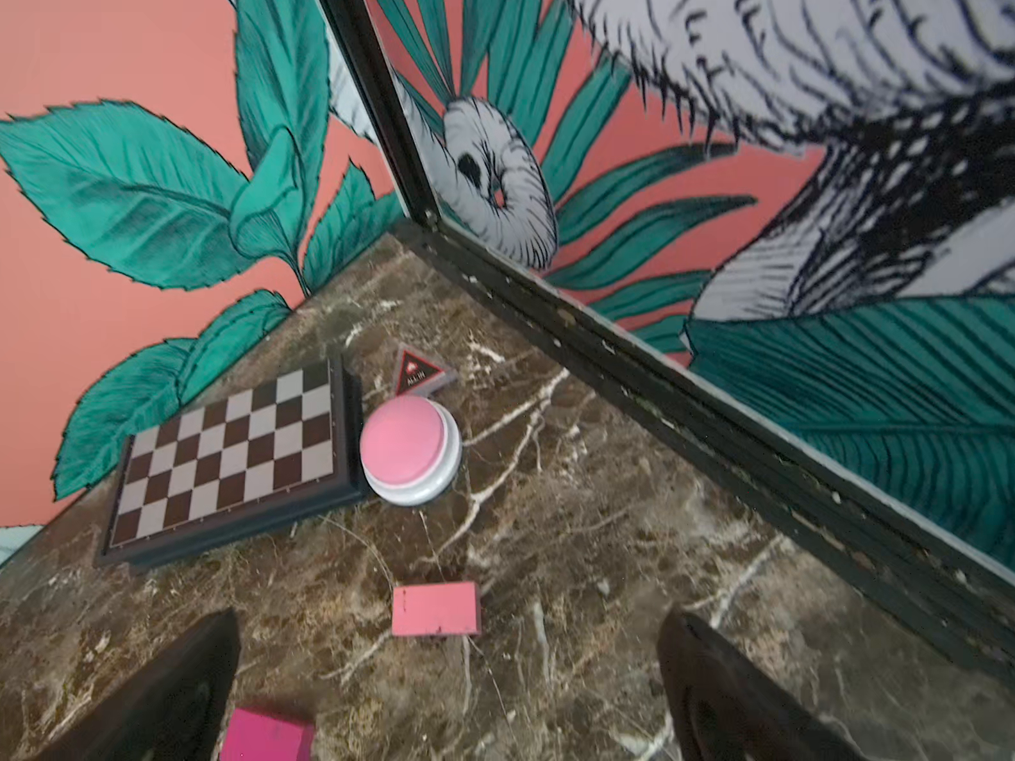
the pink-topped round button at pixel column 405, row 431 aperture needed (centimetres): 6.9
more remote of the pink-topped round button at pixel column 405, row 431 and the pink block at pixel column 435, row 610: pink-topped round button
